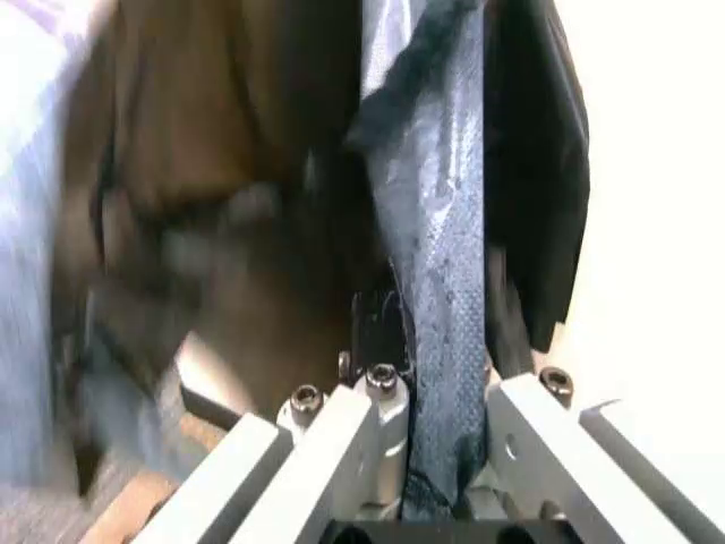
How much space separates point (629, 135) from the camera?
300 millimetres

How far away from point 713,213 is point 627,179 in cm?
6.5

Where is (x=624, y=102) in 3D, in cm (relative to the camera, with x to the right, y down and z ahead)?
(21.5, -10.5, 29.4)

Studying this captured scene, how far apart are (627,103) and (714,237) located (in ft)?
0.371

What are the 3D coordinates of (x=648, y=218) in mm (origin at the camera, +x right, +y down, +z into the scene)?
(253, -37, 316)

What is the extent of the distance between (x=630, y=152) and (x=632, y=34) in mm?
69

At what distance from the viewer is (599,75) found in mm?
294

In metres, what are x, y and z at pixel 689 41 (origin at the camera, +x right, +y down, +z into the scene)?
(0.242, -0.128, 0.266)

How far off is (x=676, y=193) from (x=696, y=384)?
0.496 ft

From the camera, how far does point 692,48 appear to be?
267mm

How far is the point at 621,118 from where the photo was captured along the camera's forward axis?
0.298 m

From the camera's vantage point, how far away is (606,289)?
1.156 ft

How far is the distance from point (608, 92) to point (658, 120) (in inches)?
1.62

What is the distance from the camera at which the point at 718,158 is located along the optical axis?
0.930ft

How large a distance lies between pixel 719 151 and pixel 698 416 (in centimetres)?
20.0

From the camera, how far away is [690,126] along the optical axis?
28.3 cm

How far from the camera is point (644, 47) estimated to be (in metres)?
0.277

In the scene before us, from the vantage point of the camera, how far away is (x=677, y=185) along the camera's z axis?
299 mm
